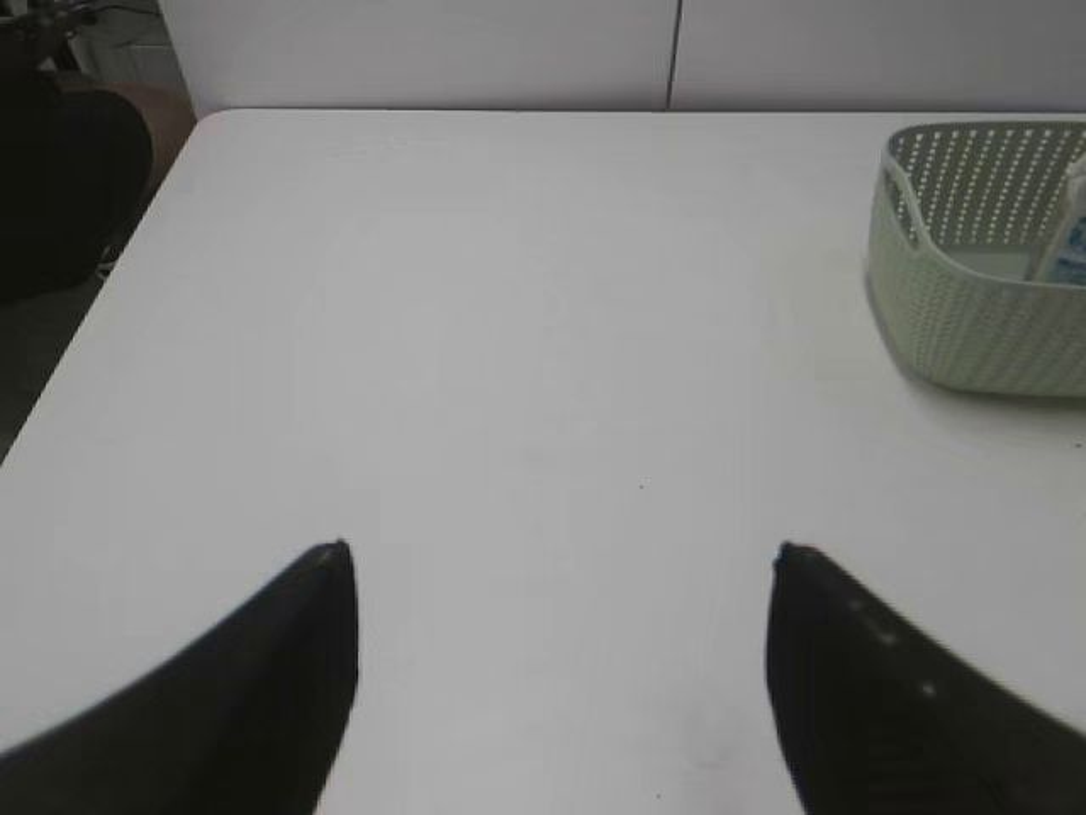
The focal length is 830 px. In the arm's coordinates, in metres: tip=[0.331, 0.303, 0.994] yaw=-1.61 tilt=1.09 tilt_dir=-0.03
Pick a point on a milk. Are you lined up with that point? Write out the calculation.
Milk: pixel (1073, 238)
Where the gripper would land if lowered straight down: below the image
Gap right in the image ≈ 0.271 m
Gap up in the image ≈ 0.297 m
Image right, in the arm's axes = (cos(yaw), sin(yaw)) = (cos(-1.61), sin(-1.61)) = (-0.039, -0.999)
Image up, in the arm's axes = (-sin(yaw), cos(yaw)) = (0.999, -0.039)
Move = gap right × image right + gap up × image up = 0.271 × (-0.039, -0.999) + 0.297 × (0.999, -0.039) = (0.286, -0.282) m
Goal = tip + move = (0.331, 0.303) + (0.286, -0.282) = (0.617, 0.021) m
Distance to move = √(0.286² + (-0.282)²) = 0.402 m
Lined up (within 0.02 m)? 0.402 ≥ 0.02, so no
